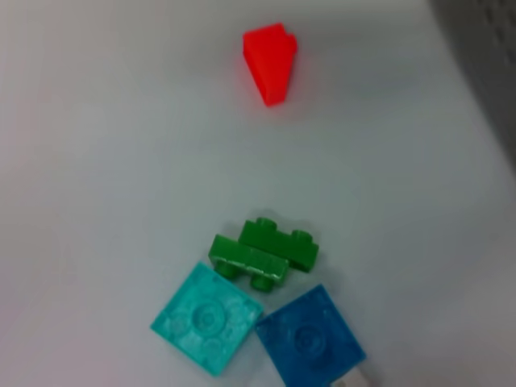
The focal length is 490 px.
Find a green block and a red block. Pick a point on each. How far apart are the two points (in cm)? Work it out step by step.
Green block: pixel (260, 234), depth: about 19.2 cm
Red block: pixel (269, 47), depth: about 21.6 cm
Gap in the image plane: about 8.0 cm
Depth gap = 21.6 - 19.2 = 2.4 cm
Distance = sqrt(gap in the image plane^2 + depth gap^2) = sqrt(8.0^2 + 2.4^2) = 8.4 cm
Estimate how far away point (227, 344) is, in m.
0.18
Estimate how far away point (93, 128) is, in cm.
22.1
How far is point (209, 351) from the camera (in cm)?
18.1
